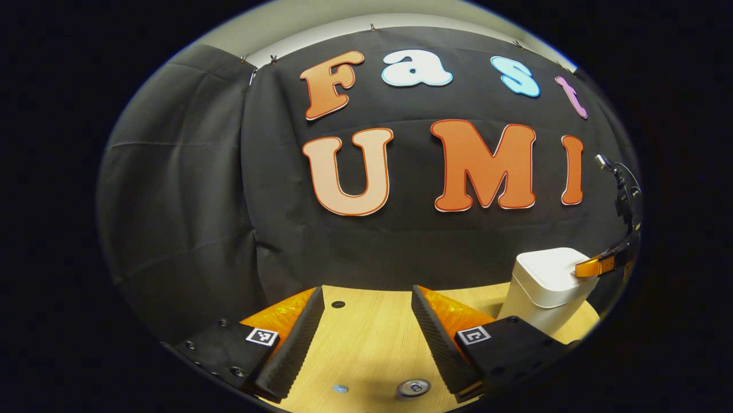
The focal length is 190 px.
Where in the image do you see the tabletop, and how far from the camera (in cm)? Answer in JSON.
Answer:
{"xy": [366, 350], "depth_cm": 34.5}

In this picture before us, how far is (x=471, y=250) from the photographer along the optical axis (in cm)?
52.6

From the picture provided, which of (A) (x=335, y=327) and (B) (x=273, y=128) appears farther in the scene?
(B) (x=273, y=128)

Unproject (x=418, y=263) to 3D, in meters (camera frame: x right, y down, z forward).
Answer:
(0.181, 0.204, 0.582)

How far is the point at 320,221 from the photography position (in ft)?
2.094

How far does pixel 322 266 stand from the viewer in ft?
2.232

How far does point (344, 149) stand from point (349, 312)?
24.02 inches

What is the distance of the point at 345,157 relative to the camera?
55.9cm

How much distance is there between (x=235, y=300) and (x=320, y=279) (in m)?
0.377

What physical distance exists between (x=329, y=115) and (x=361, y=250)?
0.543 meters

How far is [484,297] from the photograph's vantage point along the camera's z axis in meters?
0.484

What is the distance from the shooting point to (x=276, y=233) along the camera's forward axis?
65.2cm

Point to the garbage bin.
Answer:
(544, 287)

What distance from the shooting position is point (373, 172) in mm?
543

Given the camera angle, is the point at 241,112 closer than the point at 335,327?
No

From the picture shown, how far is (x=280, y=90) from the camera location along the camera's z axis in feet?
1.852

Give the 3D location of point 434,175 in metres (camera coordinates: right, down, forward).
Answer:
(0.202, -0.116, 0.500)

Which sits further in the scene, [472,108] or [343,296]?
[343,296]

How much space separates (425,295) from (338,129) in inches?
22.80

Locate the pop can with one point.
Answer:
(413, 388)
